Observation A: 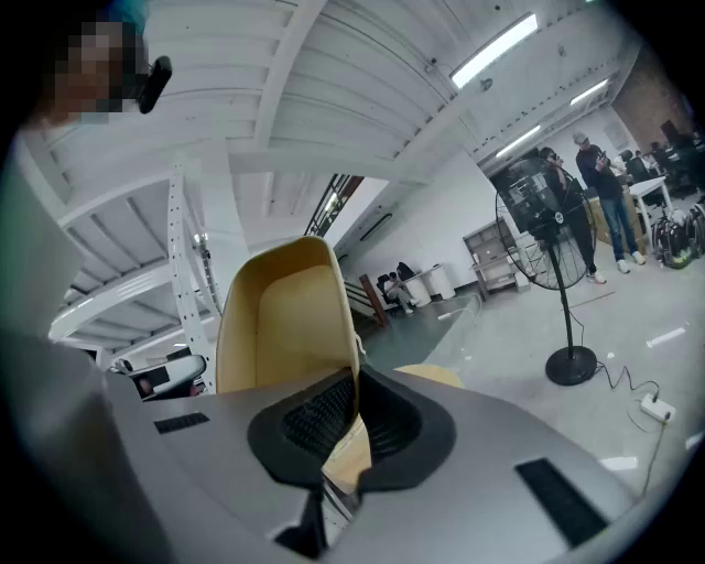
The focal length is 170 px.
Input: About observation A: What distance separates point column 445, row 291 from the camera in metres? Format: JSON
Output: {"value_m": 3.61}
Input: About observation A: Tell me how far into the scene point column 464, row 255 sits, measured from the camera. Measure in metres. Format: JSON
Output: {"value_m": 3.47}
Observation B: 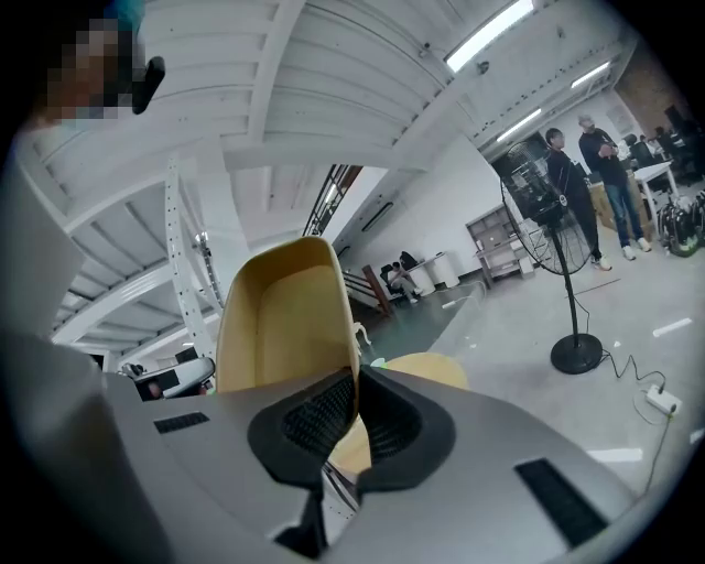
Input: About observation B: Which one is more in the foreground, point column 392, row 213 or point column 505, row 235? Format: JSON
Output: {"value": "point column 505, row 235"}
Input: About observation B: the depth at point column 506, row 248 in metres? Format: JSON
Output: {"value_m": 2.74}
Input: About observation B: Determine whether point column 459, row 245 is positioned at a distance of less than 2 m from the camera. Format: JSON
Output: {"value": false}
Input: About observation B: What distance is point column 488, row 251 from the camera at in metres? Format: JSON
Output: {"value_m": 2.85}
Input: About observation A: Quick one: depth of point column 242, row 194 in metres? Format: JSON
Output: {"value_m": 5.29}
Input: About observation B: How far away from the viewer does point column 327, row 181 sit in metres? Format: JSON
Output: {"value_m": 4.20}
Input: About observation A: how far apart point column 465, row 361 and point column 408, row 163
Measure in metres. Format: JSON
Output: {"value_m": 3.19}
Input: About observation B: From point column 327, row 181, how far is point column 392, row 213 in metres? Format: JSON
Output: {"value_m": 2.06}
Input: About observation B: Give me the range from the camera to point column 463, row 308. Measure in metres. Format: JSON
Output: {"value_m": 2.19}
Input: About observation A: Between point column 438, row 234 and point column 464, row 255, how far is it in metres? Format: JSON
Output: {"value_m": 0.79}
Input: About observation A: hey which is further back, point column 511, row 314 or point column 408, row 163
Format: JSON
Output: {"value": "point column 408, row 163"}
